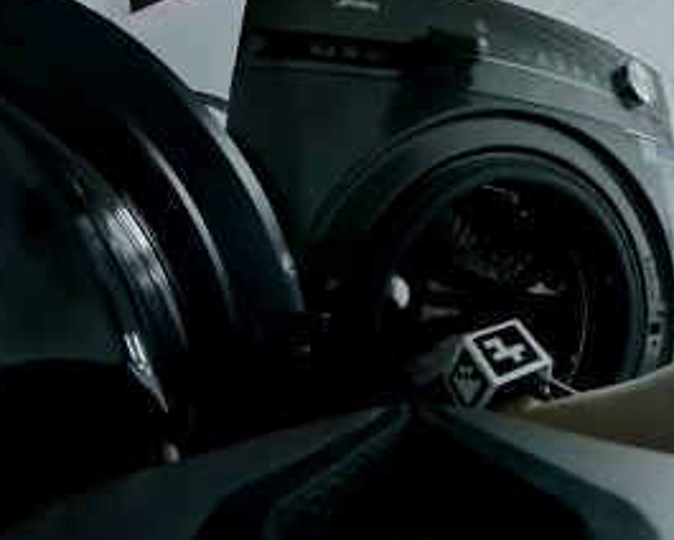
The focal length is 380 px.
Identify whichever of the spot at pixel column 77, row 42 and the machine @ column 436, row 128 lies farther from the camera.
The farther one is the machine @ column 436, row 128.
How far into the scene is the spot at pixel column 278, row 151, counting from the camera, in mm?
It's about 317 millimetres away.
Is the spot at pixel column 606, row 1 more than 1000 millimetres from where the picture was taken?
yes
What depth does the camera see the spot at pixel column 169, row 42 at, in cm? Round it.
Maybe 156 centimetres.
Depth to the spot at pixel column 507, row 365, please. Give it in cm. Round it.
Roughly 34 centimetres.
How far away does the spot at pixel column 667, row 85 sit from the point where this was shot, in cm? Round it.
290 centimetres from the camera.
